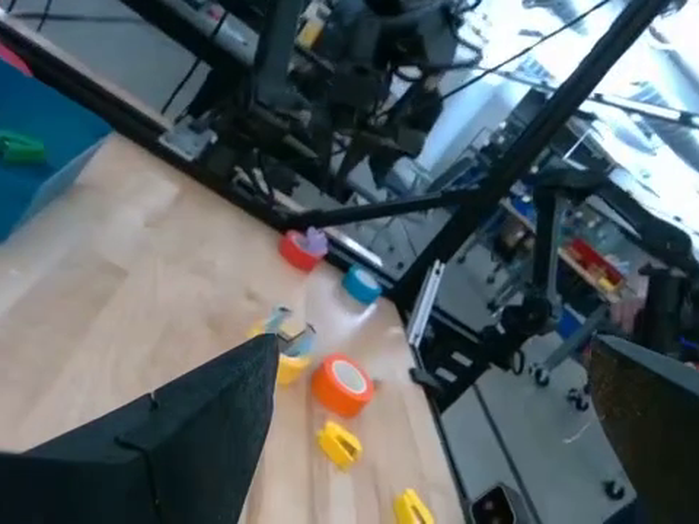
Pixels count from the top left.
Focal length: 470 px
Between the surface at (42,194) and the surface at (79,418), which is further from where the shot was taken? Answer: I'd go with the surface at (42,194).
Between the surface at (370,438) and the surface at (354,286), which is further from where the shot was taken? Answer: I'd go with the surface at (354,286).
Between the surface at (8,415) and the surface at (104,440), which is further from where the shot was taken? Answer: I'd go with the surface at (8,415).
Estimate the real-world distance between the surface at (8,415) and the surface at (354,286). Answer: That's roughly 49.1 cm.
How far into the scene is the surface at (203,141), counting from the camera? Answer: The depth is 74.4 cm.
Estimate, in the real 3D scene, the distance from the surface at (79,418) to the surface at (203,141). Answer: Roughly 53.4 cm in a straight line.
